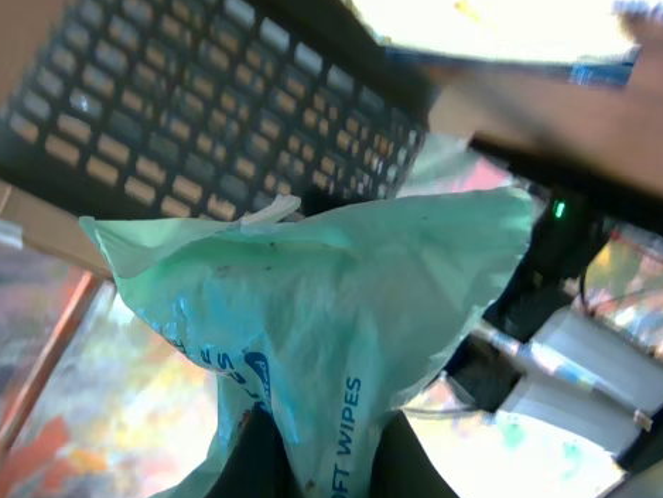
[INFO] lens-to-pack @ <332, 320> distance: 0.08 m.
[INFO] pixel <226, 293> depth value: 0.08 m.
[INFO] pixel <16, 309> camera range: 0.89 m.
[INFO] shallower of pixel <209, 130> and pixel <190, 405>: Pixel <209, 130>.
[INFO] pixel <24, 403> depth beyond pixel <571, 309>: 0.54 m.
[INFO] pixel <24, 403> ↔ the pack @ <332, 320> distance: 1.16 m.
